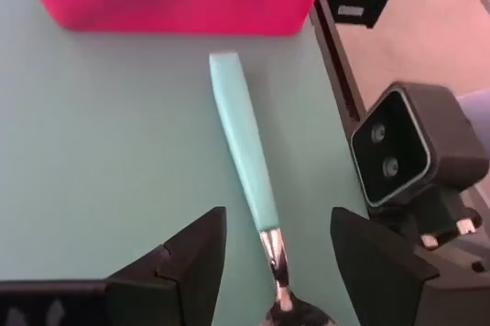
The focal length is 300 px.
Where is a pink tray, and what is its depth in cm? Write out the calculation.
Position in the image: (204, 16)
Edge pixels: (52, 17), (305, 17)
Size in the image = 305 - 52 = 253 px
Real size ~ 15.7 cm
Depth = focal length * real size / size in the image = 300 * 15.7 / 253 = 18.6 cm
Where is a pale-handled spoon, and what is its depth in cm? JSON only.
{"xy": [291, 314], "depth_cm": 11.1}
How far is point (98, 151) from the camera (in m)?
0.144
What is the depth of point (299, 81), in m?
0.182
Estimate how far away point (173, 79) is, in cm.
17.3
